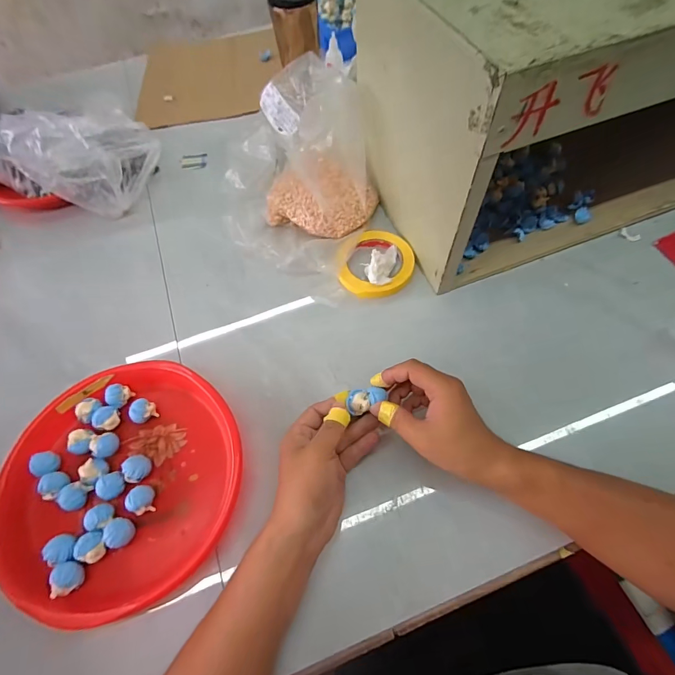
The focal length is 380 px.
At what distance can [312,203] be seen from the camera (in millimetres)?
562

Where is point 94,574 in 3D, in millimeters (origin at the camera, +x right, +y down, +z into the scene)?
(-241, 235, 372)

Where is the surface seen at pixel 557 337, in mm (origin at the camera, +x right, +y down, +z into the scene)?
(281, 0, 479)

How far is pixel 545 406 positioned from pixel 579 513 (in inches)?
5.76

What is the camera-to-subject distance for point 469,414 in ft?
1.184

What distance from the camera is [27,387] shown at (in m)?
0.509

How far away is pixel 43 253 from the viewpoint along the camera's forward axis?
600 millimetres

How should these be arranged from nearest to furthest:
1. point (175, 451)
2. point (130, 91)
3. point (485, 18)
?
point (485, 18)
point (175, 451)
point (130, 91)

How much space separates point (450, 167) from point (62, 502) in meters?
0.530

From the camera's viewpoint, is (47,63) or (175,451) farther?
(47,63)

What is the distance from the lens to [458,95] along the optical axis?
32.9cm

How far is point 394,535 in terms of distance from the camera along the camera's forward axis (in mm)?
377

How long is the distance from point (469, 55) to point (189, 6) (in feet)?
6.243

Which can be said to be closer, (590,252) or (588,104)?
(588,104)

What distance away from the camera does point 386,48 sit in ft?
1.382

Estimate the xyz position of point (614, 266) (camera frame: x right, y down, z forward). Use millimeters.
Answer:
(381, -98, 517)

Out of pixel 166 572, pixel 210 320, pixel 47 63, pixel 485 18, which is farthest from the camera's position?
pixel 47 63

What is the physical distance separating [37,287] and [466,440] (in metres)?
0.649

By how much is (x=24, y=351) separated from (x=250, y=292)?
0.329 metres

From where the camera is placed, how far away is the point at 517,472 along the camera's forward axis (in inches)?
13.29

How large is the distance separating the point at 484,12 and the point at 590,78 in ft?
0.339

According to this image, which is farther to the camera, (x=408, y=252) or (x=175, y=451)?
(x=408, y=252)

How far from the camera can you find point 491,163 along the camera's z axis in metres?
0.345
